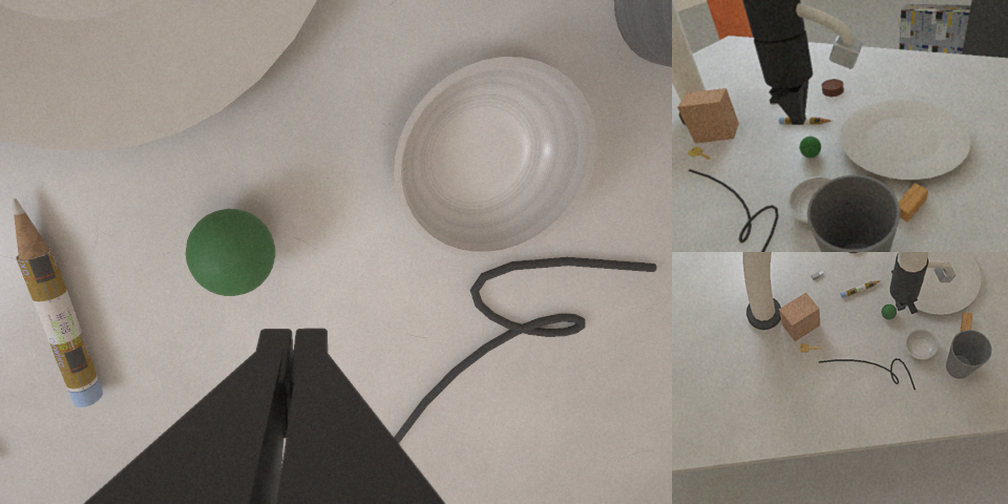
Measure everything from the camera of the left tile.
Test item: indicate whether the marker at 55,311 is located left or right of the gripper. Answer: left
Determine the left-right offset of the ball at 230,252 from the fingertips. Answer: left by 3.1 centimetres
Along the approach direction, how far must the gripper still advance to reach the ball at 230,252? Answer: 6.4 centimetres
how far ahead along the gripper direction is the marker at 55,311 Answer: 8.8 centimetres
